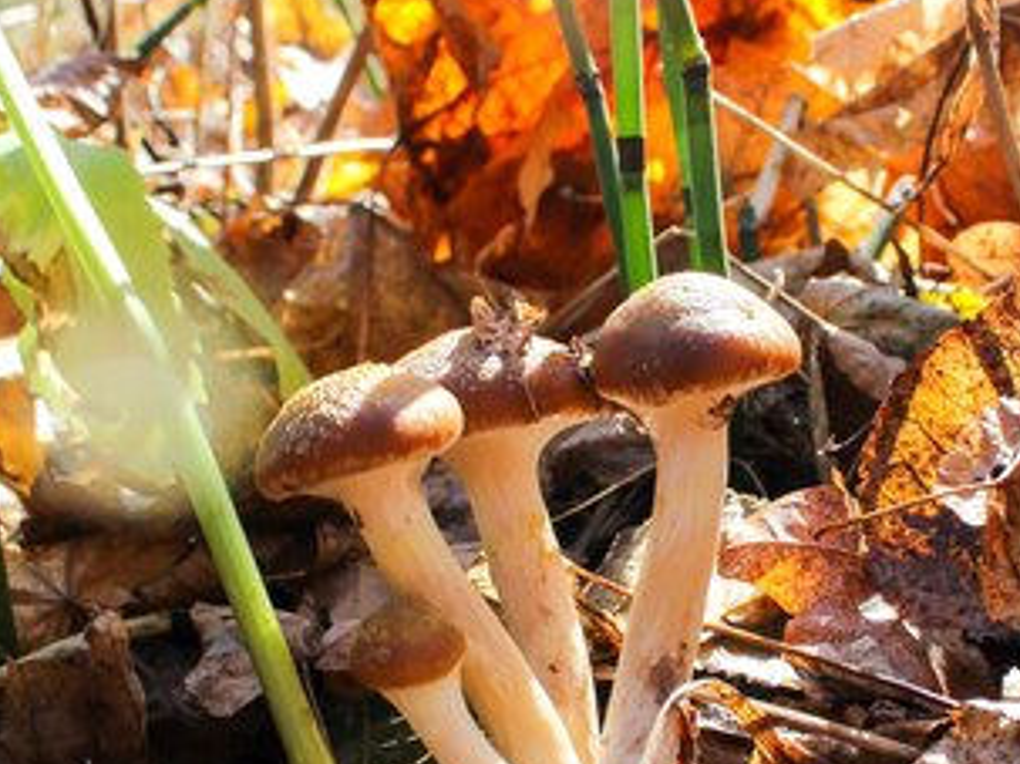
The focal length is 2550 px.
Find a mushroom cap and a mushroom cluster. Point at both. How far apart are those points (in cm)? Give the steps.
Mushroom cap: pixel (355, 429), depth ≈ 33.5 cm
Mushroom cluster: pixel (540, 641), depth ≈ 37.7 cm
Gap across the image ≈ 3.9 cm
Depth gap = 37.7 - 33.5 = 4.2 cm
Straight-line distance = √(gap across the image² + depth gap²) = √(3.9² + 4.2²) = 5.7 cm
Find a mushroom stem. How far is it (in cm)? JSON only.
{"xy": [661, 604], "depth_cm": 36.5}
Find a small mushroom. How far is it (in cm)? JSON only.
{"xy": [688, 432], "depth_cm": 36.1}
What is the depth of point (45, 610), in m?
0.448
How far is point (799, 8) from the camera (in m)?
0.537
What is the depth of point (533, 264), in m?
0.555
